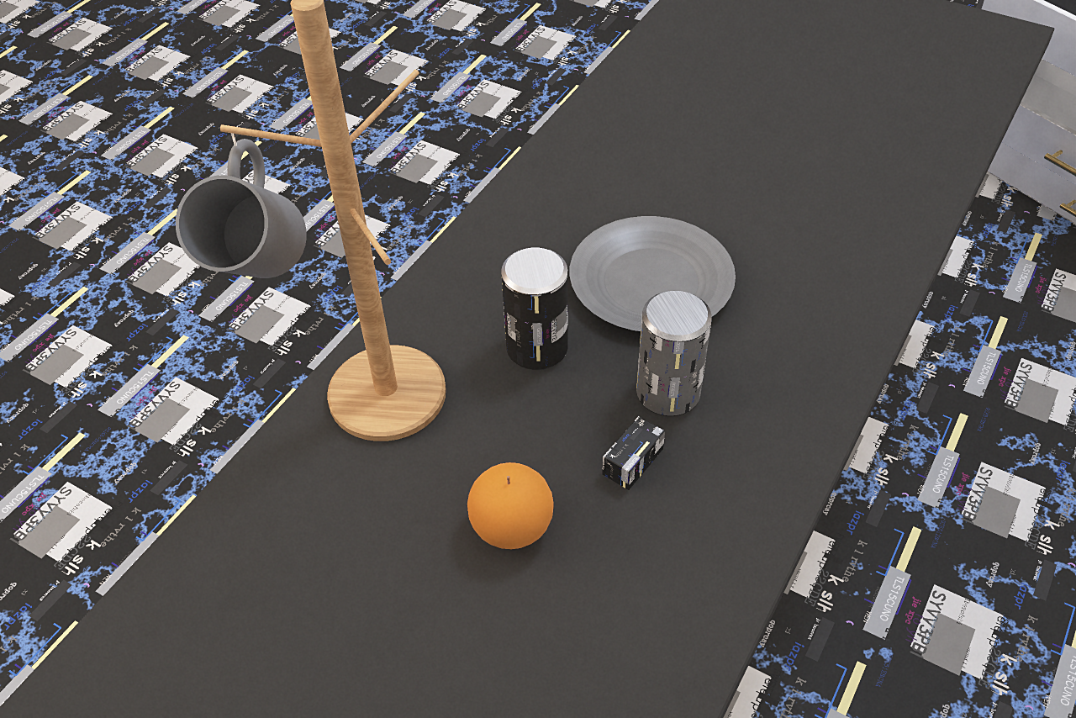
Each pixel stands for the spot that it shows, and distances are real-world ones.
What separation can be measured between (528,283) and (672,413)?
0.644 ft

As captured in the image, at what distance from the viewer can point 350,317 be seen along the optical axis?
6.910ft

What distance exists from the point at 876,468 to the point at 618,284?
0.849 metres

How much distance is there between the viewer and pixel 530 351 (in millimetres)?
1107

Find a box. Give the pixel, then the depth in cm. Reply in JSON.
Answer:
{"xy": [633, 452], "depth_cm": 102.2}

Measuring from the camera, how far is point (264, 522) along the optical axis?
40.04 inches

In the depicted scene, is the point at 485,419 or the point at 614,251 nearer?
the point at 485,419

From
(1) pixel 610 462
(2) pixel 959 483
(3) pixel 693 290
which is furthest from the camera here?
(2) pixel 959 483

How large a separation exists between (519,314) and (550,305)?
1.34 inches

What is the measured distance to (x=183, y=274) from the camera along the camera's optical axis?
2.196m

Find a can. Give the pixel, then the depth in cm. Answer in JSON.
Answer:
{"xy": [535, 308], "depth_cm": 105.6}

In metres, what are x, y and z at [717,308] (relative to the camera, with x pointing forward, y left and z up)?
(1.160, -0.194, 0.054)

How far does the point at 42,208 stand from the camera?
2342 millimetres

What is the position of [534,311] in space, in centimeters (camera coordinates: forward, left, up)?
(106.0, 0.4, 4.7)

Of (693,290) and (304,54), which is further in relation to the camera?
(693,290)

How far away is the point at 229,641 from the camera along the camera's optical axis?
3.076 ft

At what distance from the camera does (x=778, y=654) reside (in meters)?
1.626

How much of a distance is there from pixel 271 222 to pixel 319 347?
3.965 feet

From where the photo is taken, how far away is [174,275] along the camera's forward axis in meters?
2.195
